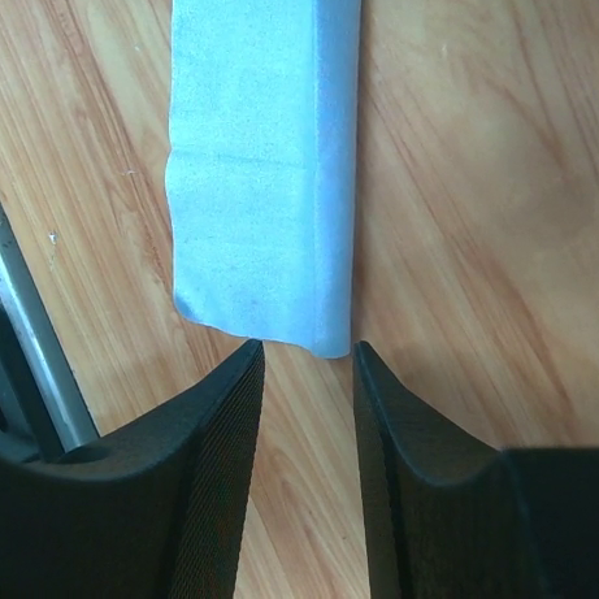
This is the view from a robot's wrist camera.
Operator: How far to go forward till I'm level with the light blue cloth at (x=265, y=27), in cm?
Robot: around 7.7 cm
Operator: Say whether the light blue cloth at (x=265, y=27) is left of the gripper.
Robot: yes
